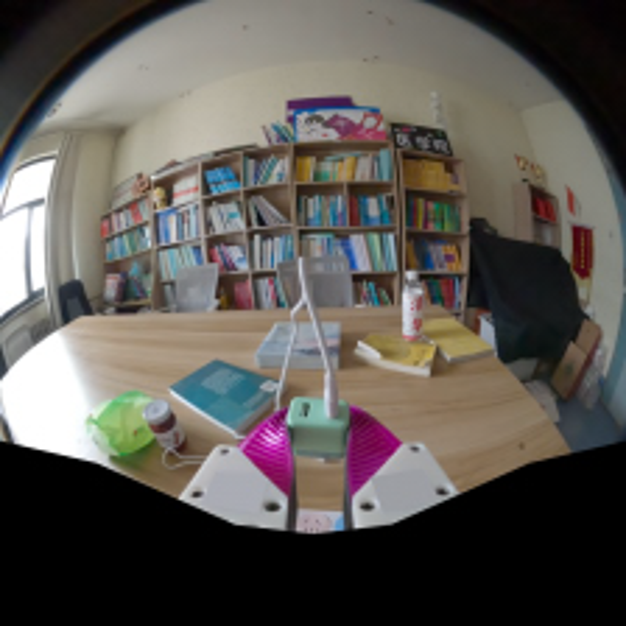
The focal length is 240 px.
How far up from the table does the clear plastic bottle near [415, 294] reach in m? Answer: 0.205 metres
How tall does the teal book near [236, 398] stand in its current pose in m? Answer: 0.020 metres
